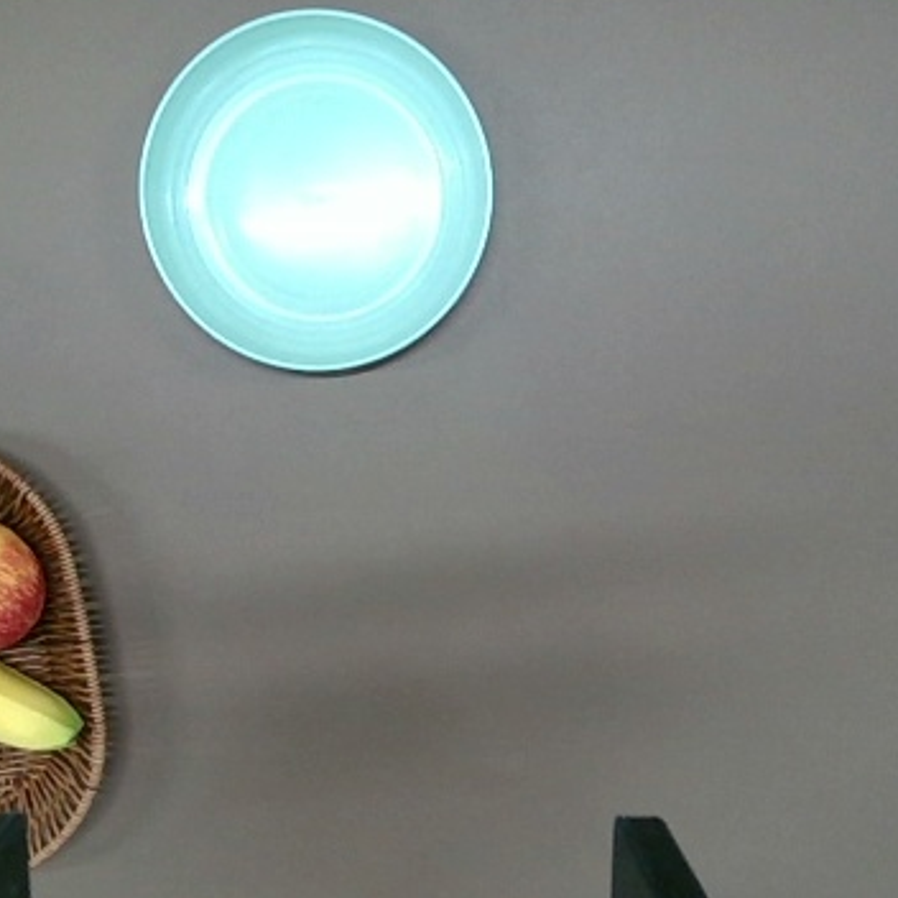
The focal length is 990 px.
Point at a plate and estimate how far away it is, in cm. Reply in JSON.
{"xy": [317, 190], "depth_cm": 56.8}
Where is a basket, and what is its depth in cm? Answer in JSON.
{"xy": [82, 649], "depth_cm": 58.2}
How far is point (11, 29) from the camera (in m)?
0.571
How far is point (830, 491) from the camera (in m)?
0.582
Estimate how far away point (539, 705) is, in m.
0.600
